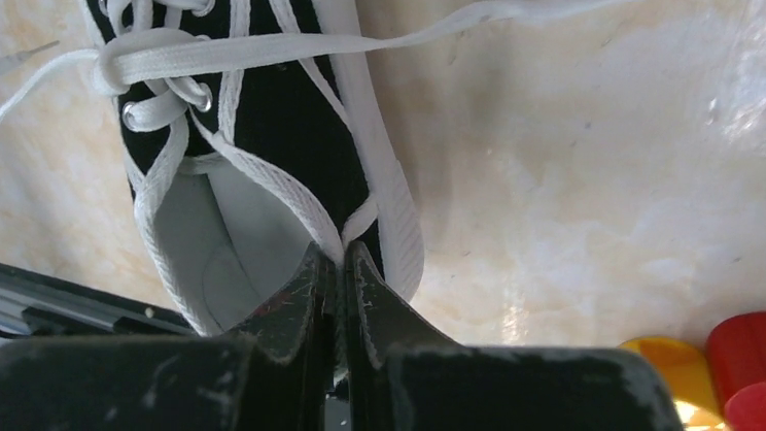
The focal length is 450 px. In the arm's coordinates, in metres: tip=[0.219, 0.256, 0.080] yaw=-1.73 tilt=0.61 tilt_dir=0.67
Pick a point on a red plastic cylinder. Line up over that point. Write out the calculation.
Red plastic cylinder: at (747, 342)
Going straight down, the gripper lands at: (409, 173)
Gap right in the picture ≈ 0.134 m
Gap up in the picture ≈ -0.033 m
Picture right, in the arm's axes = (cos(yaw), sin(yaw)) = (cos(-1.73), sin(-1.73)) = (-0.159, -0.987)
Picture up, in the arm's axes = (-sin(yaw), cos(yaw)) = (0.987, -0.159)
Move = gap right × picture right + gap up × picture up = 0.134 × (-0.159, -0.987) + (-0.033) × (0.987, -0.159) = (-0.054, -0.127) m
Target = tip + move = (0.219, 0.256) + (-0.054, -0.127) = (0.165, 0.129) m
Distance to move = √((-0.054)² + (-0.127)²) = 0.138 m
Lined up before the move (within 0.02 m)? 0.138 ≥ 0.02, so no
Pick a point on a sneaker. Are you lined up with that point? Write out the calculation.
Sneaker: at (266, 173)
Going straight down, the gripper lands at: (409, 173)
Gap right in the picture ≈ -0.017 m
Gap up in the picture ≈ 0.030 m
Picture right, in the arm's axes = (cos(yaw), sin(yaw)) = (cos(-1.73), sin(-1.73)) = (-0.159, -0.987)
Picture up, in the arm's axes = (-sin(yaw), cos(yaw)) = (0.987, -0.159)
Move = gap right × picture right + gap up × picture up = -0.017 × (-0.159, -0.987) + 0.030 × (0.987, -0.159) = (0.032, 0.012) m
Target = tip + move = (0.219, 0.256) + (0.032, 0.012) = (0.251, 0.268) m
Distance to move = √(0.032² + 0.012²) = 0.034 m
Lined up (within 0.02 m)? 0.034 ≥ 0.02, so no
